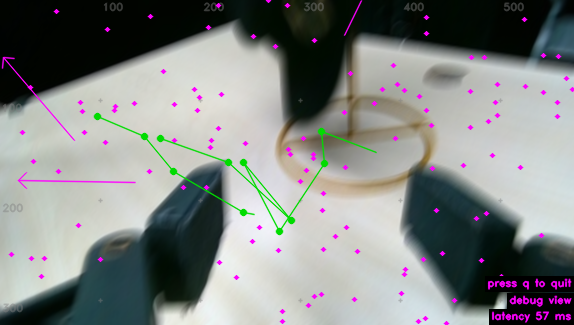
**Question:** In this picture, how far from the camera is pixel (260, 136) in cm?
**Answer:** Approx. 34.5 cm.

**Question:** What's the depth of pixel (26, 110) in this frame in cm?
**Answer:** Approx. 49.5 cm.

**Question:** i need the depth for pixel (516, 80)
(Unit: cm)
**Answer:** Approx. 37.0 cm.

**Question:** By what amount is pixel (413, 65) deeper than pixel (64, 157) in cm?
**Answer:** Approx. 7.6 cm.

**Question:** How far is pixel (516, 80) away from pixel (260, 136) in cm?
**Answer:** Approx. 33.1 cm.

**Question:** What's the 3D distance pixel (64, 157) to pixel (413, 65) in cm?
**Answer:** Approx. 49.3 cm.

